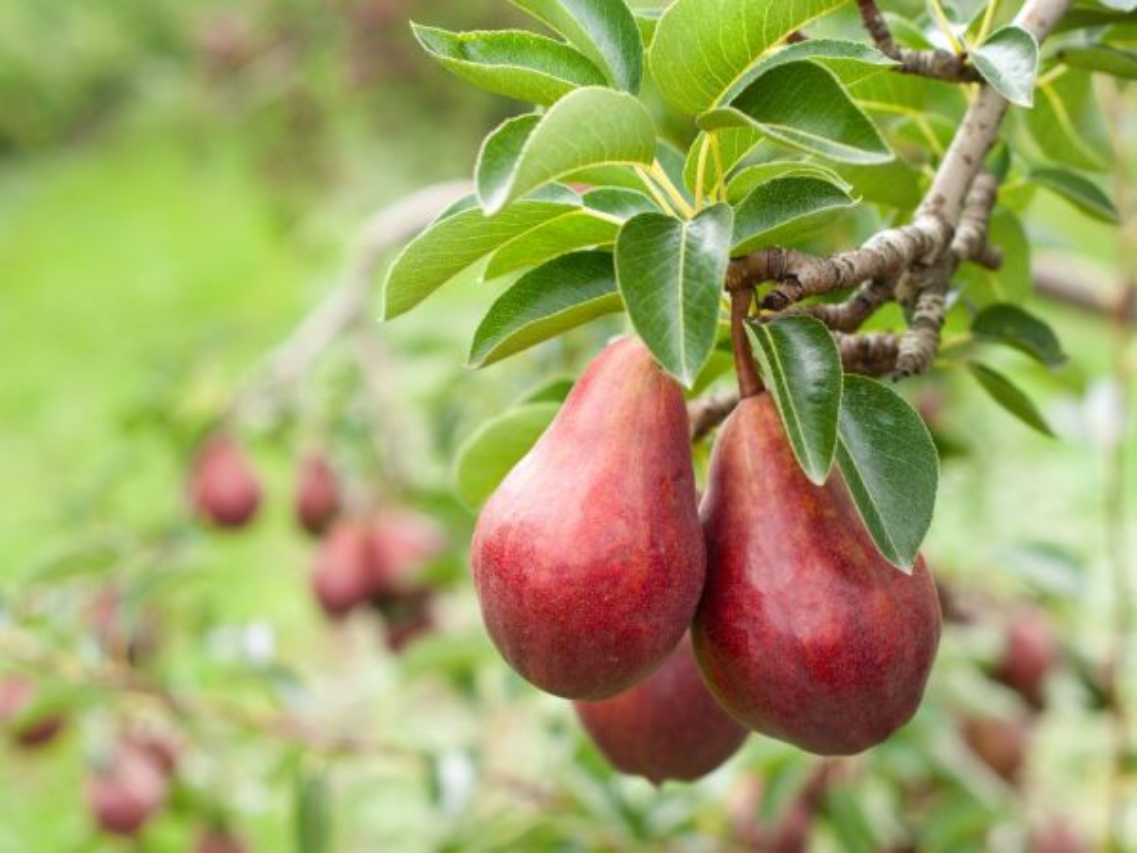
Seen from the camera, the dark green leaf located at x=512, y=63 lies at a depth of 59.3cm.
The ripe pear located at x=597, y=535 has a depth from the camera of 58.3cm.
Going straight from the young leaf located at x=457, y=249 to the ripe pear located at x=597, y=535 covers 8.8cm.
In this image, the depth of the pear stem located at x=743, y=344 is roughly 60.5cm.
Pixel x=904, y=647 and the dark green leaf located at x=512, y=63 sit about 19.1cm from each other.
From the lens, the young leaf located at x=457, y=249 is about 59.5cm away.
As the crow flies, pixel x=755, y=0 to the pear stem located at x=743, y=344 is 9.5cm.
